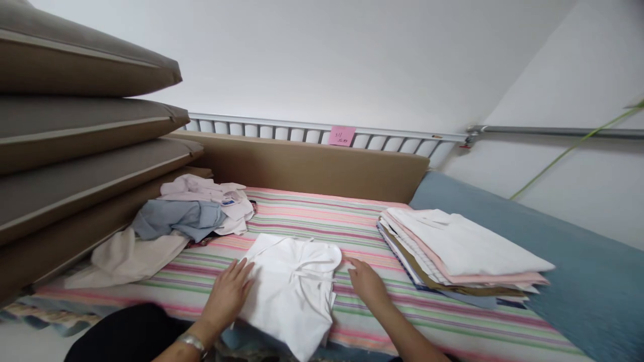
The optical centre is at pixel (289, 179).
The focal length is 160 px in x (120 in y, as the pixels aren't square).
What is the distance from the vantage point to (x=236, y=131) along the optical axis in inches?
40.04

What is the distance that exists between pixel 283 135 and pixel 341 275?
37.09 inches

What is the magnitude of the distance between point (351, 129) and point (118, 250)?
113.7 centimetres

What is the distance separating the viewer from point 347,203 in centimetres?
84.8

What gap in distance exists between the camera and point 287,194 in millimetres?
897

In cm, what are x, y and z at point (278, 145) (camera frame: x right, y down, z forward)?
(-6.4, -25.2, 89.1)

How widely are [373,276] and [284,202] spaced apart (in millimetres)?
516

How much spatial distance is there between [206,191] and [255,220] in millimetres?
269

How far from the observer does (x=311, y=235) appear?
587 millimetres

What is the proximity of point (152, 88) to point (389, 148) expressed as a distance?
3.805 feet

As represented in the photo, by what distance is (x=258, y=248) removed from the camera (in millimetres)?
483

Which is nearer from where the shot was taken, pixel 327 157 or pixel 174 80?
pixel 174 80

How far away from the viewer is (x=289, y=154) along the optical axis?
0.902 m

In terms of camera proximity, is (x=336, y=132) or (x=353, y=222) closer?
(x=353, y=222)

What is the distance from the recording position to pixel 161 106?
21.25 inches

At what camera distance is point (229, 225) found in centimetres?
57.1

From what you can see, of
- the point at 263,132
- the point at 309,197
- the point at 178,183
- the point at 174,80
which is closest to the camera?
the point at 174,80

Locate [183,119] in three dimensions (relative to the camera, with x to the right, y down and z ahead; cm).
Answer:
(-42.6, -32.1, 63.1)

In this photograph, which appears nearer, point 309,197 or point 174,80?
point 174,80

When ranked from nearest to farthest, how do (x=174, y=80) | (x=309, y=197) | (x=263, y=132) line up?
(x=174, y=80) < (x=309, y=197) < (x=263, y=132)

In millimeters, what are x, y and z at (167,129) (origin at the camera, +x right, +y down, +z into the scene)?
(-469, -258, 607)

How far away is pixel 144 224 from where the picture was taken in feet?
1.577

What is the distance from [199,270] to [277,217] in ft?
1.132
